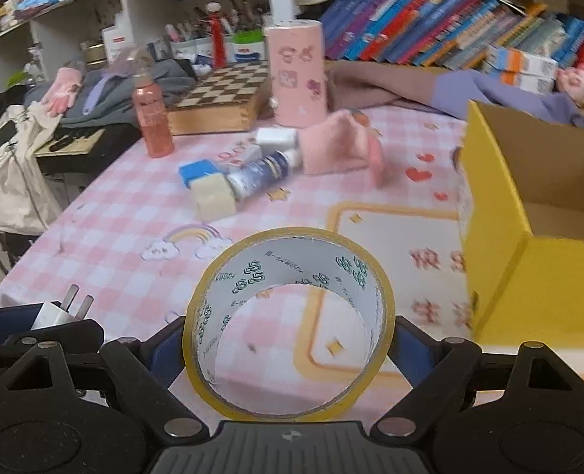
Prompt: Pixel (x=250, y=38) — depth?
Response: ~29.2 inches.

Prompt: Okay, how far behind pixel (x=516, y=277) does pixel (x=275, y=374) sit?
Response: ~2.3 inches.

Prompt: How far is it from pixel (x=425, y=286) over to pixel (x=121, y=243)?
Response: ~12.8 inches.

Prompt: In this picture, how far from the camera is pixel (x=31, y=219)?
Response: ~26.1 inches.

Prompt: Depth of pixel (x=121, y=243) from the viewer?
Response: ~15.1 inches.

Prompt: Along the viewing direction, how far away is pixel (x=425, y=286)?
Response: ~12.2 inches.

